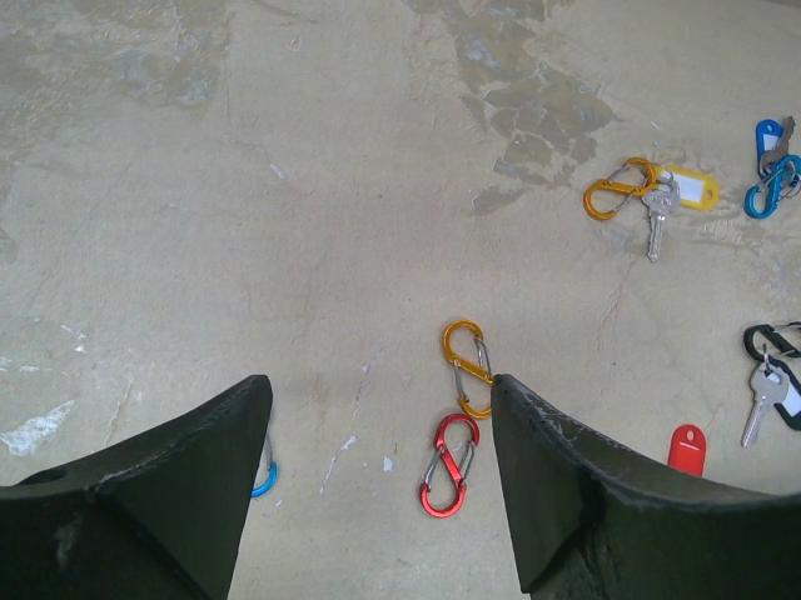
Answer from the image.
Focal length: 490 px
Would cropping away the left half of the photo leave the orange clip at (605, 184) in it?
yes
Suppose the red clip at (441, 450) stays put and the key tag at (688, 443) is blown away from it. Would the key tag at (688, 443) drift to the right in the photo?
yes
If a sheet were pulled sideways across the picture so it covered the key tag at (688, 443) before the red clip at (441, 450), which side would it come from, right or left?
right
